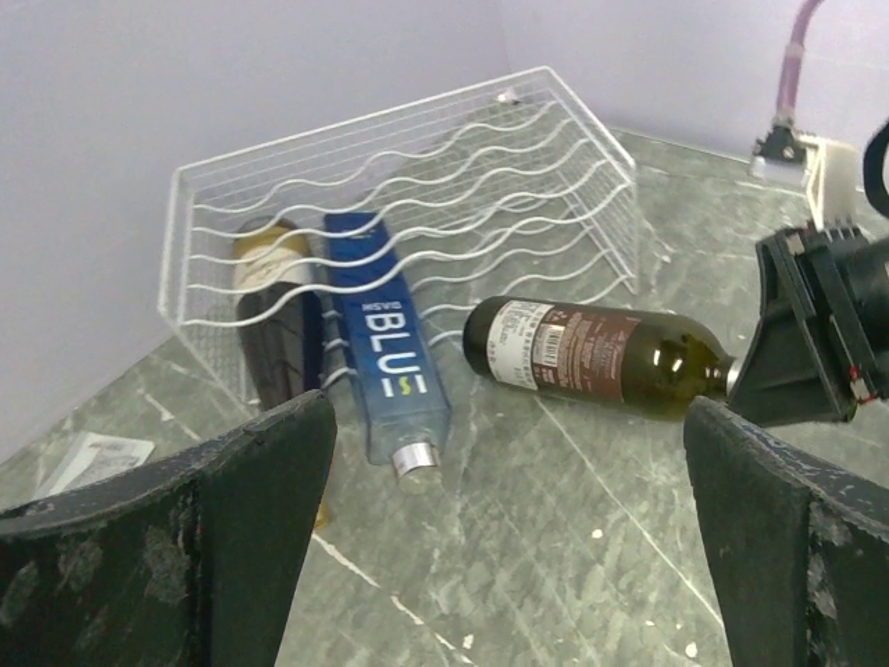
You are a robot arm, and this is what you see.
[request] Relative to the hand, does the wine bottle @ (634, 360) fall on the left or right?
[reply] Right.
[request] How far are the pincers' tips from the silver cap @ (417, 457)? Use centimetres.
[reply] About 28.1 centimeters.
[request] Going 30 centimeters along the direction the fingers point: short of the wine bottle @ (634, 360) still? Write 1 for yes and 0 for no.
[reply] 0
